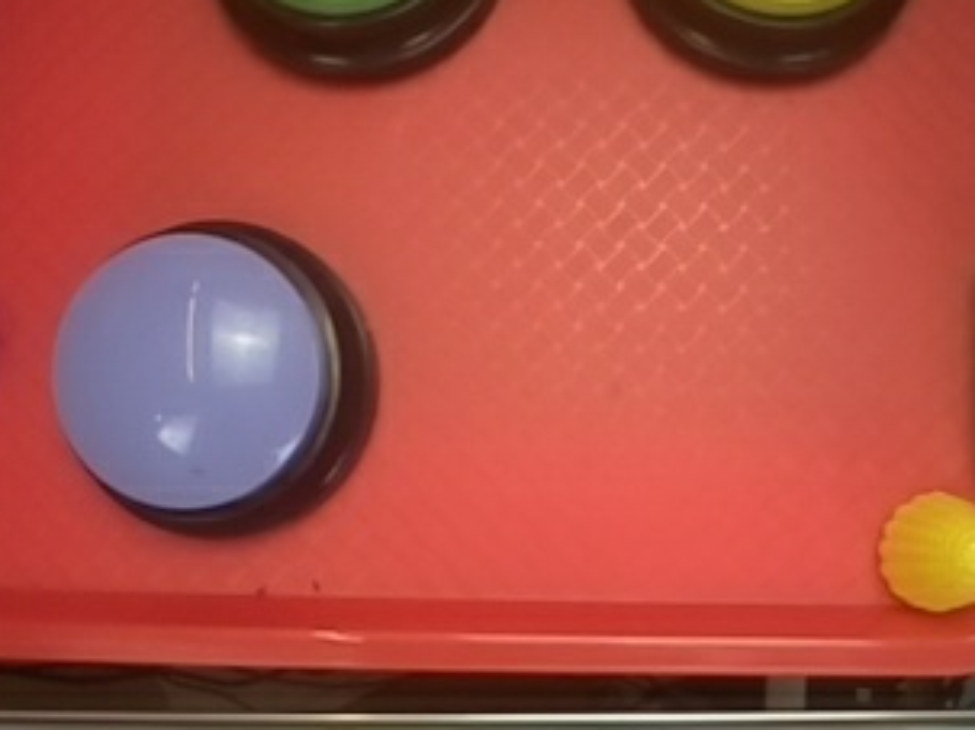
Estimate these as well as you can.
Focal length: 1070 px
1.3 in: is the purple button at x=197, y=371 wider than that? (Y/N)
Y.
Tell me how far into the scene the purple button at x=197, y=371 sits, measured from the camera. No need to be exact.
0.27 m.
